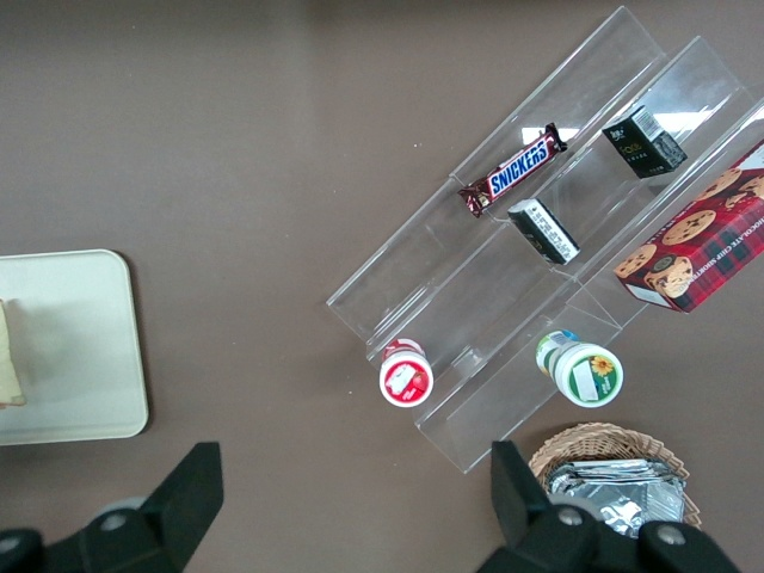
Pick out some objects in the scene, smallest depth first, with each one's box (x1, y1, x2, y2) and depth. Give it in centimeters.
white green lidded cup: [536, 331, 623, 408], 38.2 cm
small black box: [603, 106, 688, 178], 45.5 cm
small black box: [507, 199, 580, 265], 45.8 cm
candy bar: [458, 123, 567, 217], 52.4 cm
wicker basket: [529, 423, 702, 529], 62.1 cm
clear plastic tray: [328, 8, 753, 472], 62.1 cm

